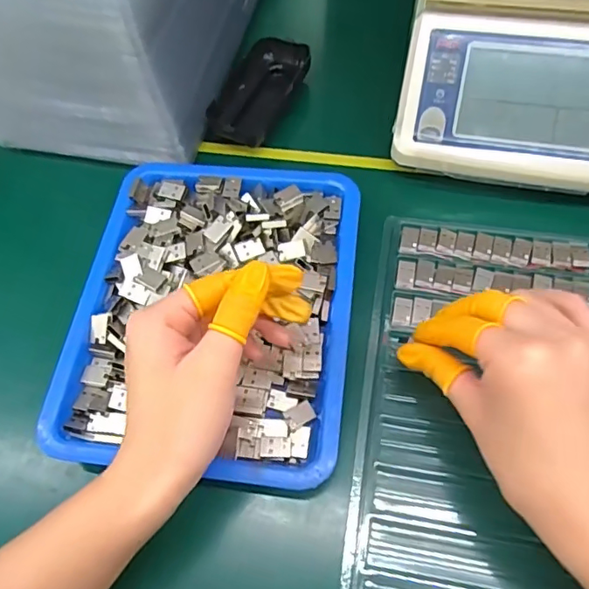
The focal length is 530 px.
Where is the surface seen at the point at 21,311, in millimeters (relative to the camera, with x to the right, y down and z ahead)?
(-210, 13, 407)

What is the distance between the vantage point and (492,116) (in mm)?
367

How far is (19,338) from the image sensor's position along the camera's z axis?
1.294 feet

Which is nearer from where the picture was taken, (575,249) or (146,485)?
(146,485)

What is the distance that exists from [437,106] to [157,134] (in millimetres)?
205

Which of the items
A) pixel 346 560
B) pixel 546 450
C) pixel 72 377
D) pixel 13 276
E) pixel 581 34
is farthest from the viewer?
pixel 13 276

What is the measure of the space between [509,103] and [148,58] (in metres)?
0.242

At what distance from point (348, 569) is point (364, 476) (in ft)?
0.159

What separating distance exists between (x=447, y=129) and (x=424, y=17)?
0.253 feet

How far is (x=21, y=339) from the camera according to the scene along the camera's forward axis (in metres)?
0.394

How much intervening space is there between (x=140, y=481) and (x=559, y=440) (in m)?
0.180

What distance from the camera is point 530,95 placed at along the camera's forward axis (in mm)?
362

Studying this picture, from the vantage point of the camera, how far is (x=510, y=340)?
0.231m

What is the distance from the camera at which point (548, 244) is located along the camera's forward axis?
362 millimetres

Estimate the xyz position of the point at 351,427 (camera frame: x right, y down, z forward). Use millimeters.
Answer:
(35, 82, 325)

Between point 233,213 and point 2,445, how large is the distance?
209 millimetres

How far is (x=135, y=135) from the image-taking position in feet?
1.294

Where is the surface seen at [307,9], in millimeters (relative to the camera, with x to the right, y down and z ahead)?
(12, -274, 508)

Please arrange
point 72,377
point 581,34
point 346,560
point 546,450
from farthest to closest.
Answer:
point 581,34 → point 72,377 → point 346,560 → point 546,450

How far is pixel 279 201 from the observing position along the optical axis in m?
0.371

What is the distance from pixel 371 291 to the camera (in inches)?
14.33

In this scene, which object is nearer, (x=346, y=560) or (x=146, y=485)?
(x=146, y=485)

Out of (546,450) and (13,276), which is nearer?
(546,450)
